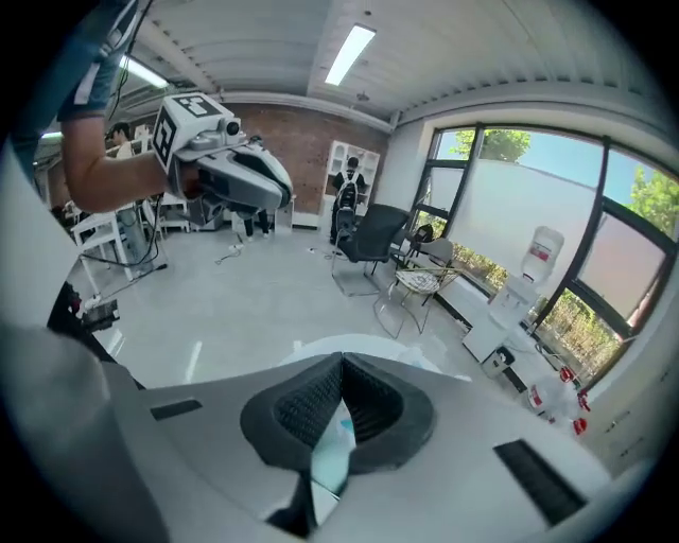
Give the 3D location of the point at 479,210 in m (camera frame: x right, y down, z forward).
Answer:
(2.137, -0.952, 1.930)

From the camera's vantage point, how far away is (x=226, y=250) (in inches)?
89.54

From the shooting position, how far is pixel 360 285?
2208 millimetres

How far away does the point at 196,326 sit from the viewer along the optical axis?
1.078m

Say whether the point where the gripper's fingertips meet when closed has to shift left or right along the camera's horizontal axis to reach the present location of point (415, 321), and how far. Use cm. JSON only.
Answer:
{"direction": "right", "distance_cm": 88.4}

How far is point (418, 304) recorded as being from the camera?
2.047 metres

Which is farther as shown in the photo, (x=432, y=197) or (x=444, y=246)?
(x=432, y=197)

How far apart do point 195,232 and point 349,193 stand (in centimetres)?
330.9

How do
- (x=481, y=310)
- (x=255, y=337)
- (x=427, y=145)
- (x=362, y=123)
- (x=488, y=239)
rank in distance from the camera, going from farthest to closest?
1. (x=362, y=123)
2. (x=427, y=145)
3. (x=488, y=239)
4. (x=481, y=310)
5. (x=255, y=337)

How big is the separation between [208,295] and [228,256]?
3.096 ft

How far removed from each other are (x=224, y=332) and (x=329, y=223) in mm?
2960

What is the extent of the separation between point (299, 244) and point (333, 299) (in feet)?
5.497

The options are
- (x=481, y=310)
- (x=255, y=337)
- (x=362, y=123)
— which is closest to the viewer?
(x=255, y=337)

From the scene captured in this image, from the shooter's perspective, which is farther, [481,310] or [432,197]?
[432,197]

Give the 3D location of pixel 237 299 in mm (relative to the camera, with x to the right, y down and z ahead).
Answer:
(-1083, 290, 1485)

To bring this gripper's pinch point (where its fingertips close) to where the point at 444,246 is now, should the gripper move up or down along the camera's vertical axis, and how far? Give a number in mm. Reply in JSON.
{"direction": "up", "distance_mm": 430}

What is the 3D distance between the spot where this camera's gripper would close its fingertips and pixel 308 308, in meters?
1.595

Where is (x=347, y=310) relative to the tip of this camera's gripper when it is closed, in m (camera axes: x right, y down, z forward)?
(0.078, 0.368, 1.615)

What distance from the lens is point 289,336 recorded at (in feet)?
4.184

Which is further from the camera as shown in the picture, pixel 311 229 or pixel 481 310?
pixel 311 229

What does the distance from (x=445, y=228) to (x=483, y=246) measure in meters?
0.749

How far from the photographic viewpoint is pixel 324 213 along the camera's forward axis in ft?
11.164

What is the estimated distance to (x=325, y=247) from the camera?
319.0 centimetres

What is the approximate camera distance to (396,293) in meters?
2.217

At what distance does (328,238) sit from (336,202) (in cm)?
86.5

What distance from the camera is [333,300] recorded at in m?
1.823

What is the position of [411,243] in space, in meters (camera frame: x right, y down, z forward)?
(1.167, -0.475, 2.513)
